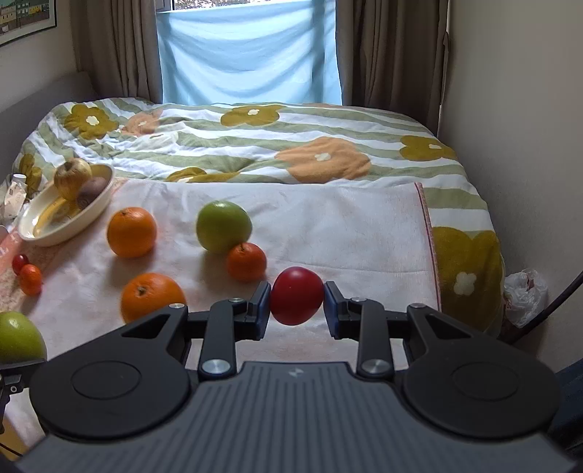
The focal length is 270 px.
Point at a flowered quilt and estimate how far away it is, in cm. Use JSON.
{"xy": [255, 146], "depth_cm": 87.2}
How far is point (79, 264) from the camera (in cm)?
25.1
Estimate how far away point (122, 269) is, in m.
0.249
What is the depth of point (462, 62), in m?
0.856
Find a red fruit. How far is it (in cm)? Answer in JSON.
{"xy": [297, 295], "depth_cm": 13.4}
